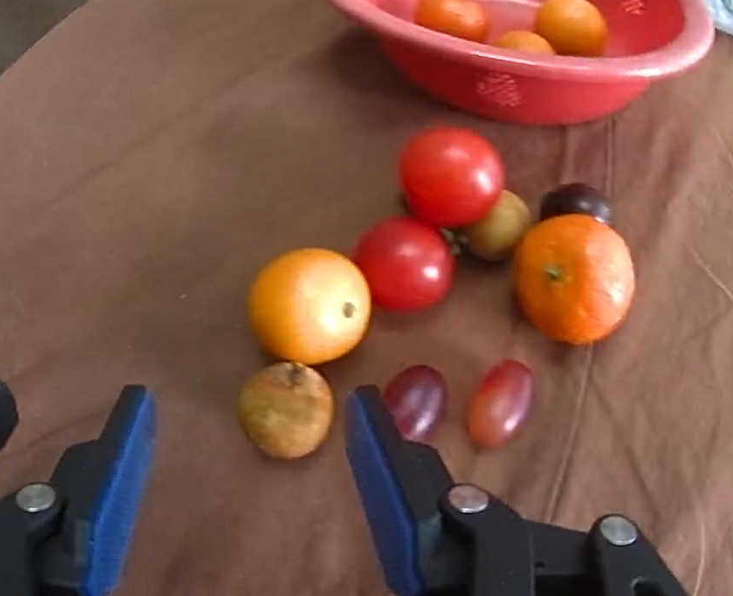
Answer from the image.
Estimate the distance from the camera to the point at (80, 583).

5.7 centimeters

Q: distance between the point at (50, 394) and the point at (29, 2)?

214.0 centimeters

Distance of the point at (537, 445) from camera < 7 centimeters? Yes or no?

no

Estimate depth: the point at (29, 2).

150.9 centimeters

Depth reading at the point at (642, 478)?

14.4 centimeters

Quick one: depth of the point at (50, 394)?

16.6 centimeters

